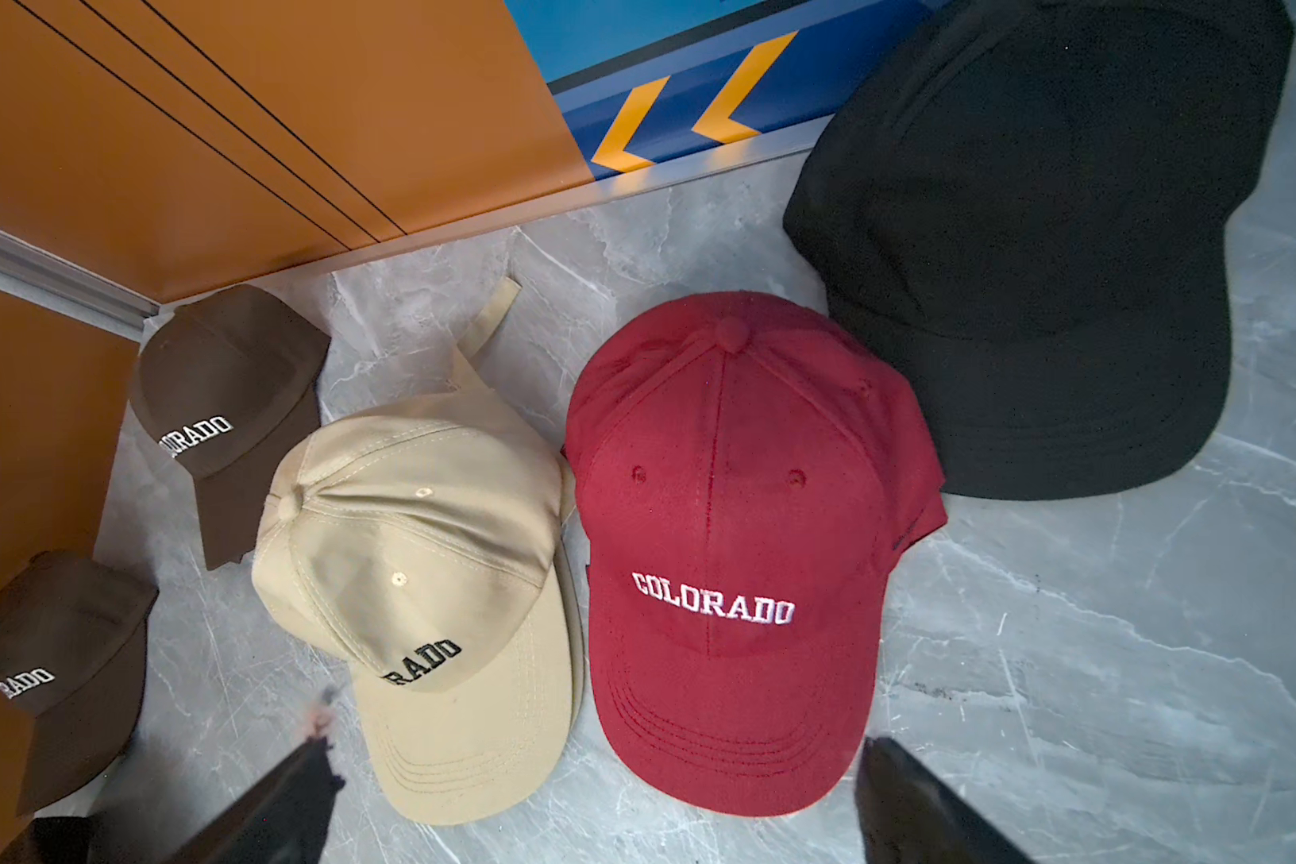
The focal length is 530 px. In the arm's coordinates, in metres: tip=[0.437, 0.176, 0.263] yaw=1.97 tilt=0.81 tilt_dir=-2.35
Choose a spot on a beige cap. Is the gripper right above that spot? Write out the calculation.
Beige cap: at (407, 534)
Where the gripper would land: (744, 675)
Offset right in the picture ~ -0.172 m
Offset up in the picture ~ 0.068 m
Picture right, in the arm's axes = (cos(yaw), sin(yaw)) = (cos(1.97), sin(1.97)) = (-0.389, 0.921)
Picture up, in the arm's axes = (-sin(yaw), cos(yaw)) = (-0.921, -0.389)
Move = offset right * picture right + offset up * picture up = -0.172 * (-0.389, 0.921) + 0.068 * (-0.921, -0.389) = (0.004, -0.185) m
Goal = tip + move = (0.437, 0.176) + (0.004, -0.185) = (0.441, -0.009) m
Length of the move = sqrt(0.004**2 + (-0.185)**2) = 0.185 m
Lined up (within 0.02 m)? 0.185 >= 0.02, so no
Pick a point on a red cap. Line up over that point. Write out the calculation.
Red cap: at (757, 468)
Where the gripper would land: (744, 675)
Offset right in the picture ~ 0.019 m
Offset up in the picture ~ 0.084 m
Picture right, in the arm's axes = (cos(yaw), sin(yaw)) = (cos(1.97), sin(1.97)) = (-0.389, 0.921)
Picture up, in the arm's axes = (-sin(yaw), cos(yaw)) = (-0.921, -0.389)
Move = offset right * picture right + offset up * picture up = 0.019 * (-0.389, 0.921) + 0.084 * (-0.921, -0.389) = (-0.085, -0.015) m
Goal = tip + move = (0.437, 0.176) + (-0.085, -0.015) = (0.352, 0.161) m
Length of the move = sqrt((-0.085)**2 + (-0.015)**2) = 0.086 m
Lined up before moving (within 0.02 m)? 0.086 >= 0.02, so no
